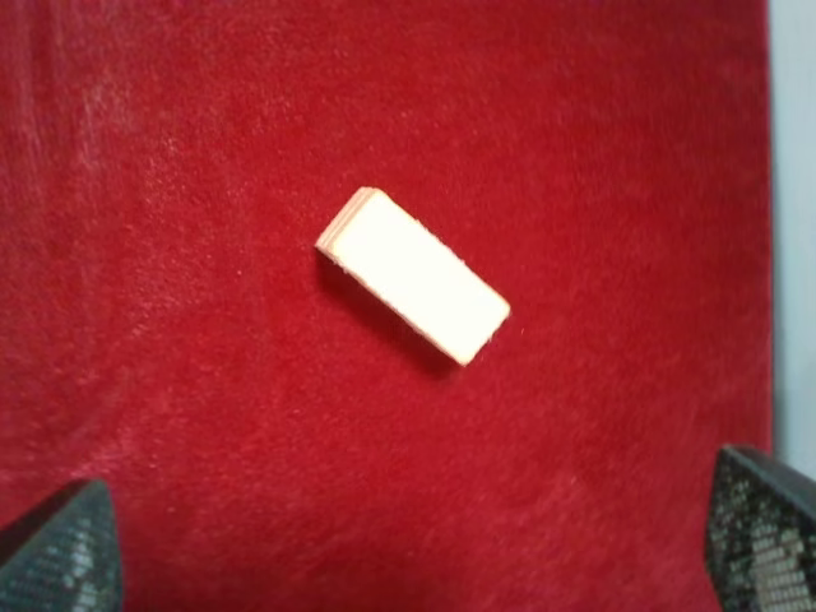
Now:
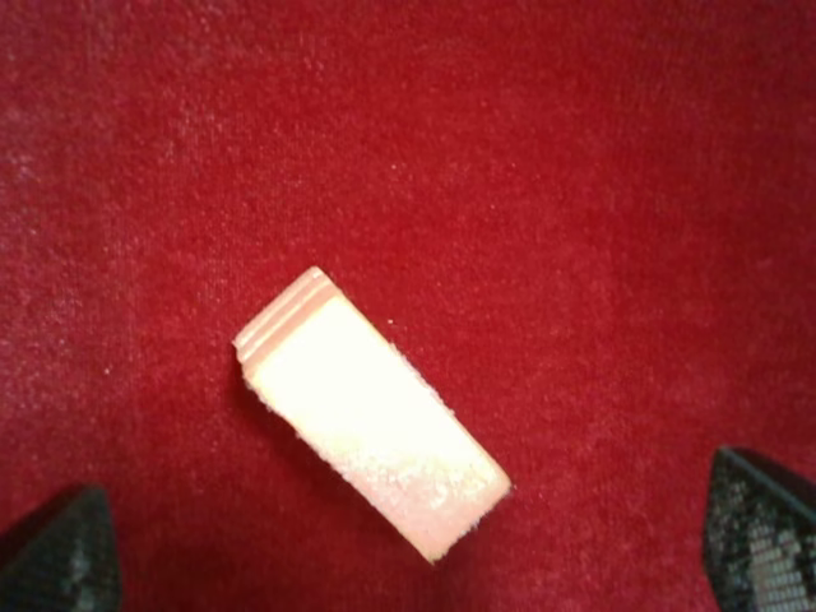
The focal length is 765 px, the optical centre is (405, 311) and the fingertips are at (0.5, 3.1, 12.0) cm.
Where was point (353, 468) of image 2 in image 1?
[403, 304]
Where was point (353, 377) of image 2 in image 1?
[395, 243]
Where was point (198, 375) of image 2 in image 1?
[295, 271]
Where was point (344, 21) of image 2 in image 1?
[356, 22]
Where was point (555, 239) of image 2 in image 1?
[523, 150]
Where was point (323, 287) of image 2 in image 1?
[369, 192]
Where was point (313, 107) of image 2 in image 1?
[344, 82]
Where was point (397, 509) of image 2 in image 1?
[434, 329]
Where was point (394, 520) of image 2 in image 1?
[434, 337]
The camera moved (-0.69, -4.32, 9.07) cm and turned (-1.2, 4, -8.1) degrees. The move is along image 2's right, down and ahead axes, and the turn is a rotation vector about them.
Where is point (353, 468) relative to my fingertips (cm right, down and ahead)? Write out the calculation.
In image 1: (403, 304)
Lens distortion: small
With the camera's turn undone = (403, 304) rotated by (1.2, -4, 8.1) degrees = (352, 284)
Disparity in y = 284 − 468 = -184 px
Pixels from centre = 284 − 311 = -27 px
Depth = (focal length × move down − pixels from centre × move ahead) / disparity = (765 × (-4.32) − (-27) × 9.07) / (-184) = (-3304.8 − (-244.89)) / (-184) = -3059.91 / (-184) = 16.6 cm
Right of the camera = (x − centre x) × depth / focal length = (353 − 405) × 16.6 / 765 = -1.1 cm
Down from the camera = (y − centre y) × depth / focal length = (468 − 311) × 16.6 / 765 = 3.4 cm
Offset = (right, down, depth) − fingertips = (-1.1, 3.4, 16.6) − (0.5, 3.1, 12.0) = (-1.6, 0.3, 4.6) cm
Would the fingertips close on that exact spot? no
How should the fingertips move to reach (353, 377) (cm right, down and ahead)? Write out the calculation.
In image 1: (395, 243)
Lens distortion: small
With the camera's turn undone = (395, 243) rotated by (1.2, -4, 8.1) degrees = (352, 222)
Disparity in y = 222 − 377 = -155 px
Pixels from centre = 222 − 311 = -89 px
Depth = (focal length × move down − pixels from centre × move ahead) / disparity = (765 × (-4.32) − (-89) × 9.07) / (-155) = (-3304.8 − (-807.23)) / (-155) = -2497.57 / (-155) = 16.1 cm
Right of the camera = (x − centre x) × depth / focal length = (353 − 405) × 16.1 / 765 = -1.1 cm
Down from the camera = (y − centre y) × depth / focal length = (377 − 311) × 16.1 / 765 = 1.4 cm
Offset = (right, down, depth) − fingertips = (-1.1, 1.4, 16.1) − (0.5, 3.1, 12.0) = (-1.6, -1.7, 4.1) cm
Would the fingertips close on that exact spot? no
